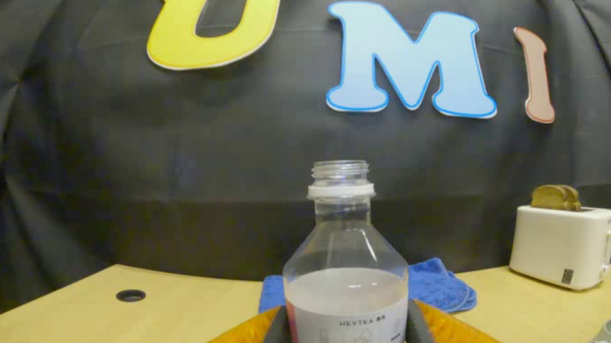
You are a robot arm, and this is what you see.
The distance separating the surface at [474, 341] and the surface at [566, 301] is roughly 44 centimeters.
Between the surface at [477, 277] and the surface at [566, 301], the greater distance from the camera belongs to the surface at [477, 277].
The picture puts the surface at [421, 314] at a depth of 11 centimeters.
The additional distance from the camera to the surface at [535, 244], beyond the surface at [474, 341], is 33 centimeters.
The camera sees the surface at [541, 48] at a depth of 55 centimeters.
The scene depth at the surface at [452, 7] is 55 centimeters.
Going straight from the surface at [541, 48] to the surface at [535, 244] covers 64 centimeters.
